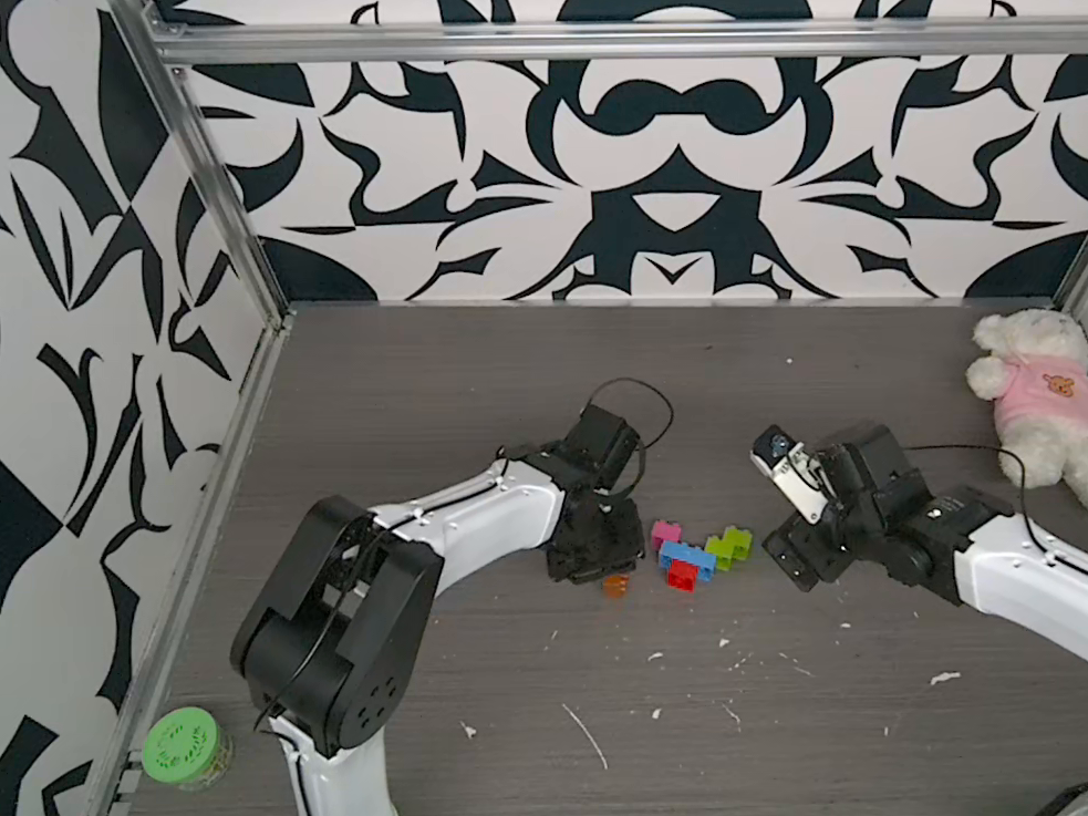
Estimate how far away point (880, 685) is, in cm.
88.7
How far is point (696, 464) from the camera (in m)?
0.821
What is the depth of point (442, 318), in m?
1.231
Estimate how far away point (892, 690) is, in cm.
88.1
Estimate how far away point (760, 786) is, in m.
0.820
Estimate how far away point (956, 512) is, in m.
0.631
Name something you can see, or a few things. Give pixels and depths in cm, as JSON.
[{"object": "blue long lego brick", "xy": [706, 563], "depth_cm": 93.8}, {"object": "white teddy bear pink shirt", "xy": [1032, 367], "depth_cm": 104.3}]
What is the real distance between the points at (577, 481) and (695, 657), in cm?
31.4
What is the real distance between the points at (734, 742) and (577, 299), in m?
0.666
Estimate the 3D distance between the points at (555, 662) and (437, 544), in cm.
41.7
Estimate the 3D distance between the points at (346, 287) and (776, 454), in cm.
74.0
